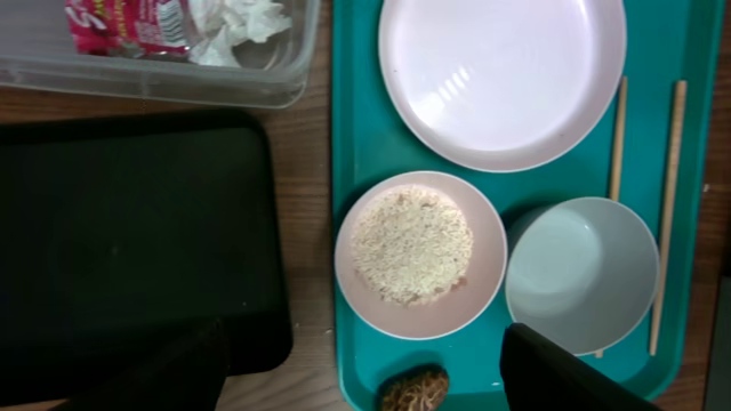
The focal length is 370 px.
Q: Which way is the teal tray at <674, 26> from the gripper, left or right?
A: Right
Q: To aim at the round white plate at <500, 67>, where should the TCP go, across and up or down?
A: Right: 0.104 m and up: 0.043 m
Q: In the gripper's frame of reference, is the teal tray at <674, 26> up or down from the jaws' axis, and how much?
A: Up: 0.072 m
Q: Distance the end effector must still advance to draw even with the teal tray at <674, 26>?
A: ~0.263 m
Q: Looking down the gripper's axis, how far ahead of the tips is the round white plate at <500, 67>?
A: ~0.234 m
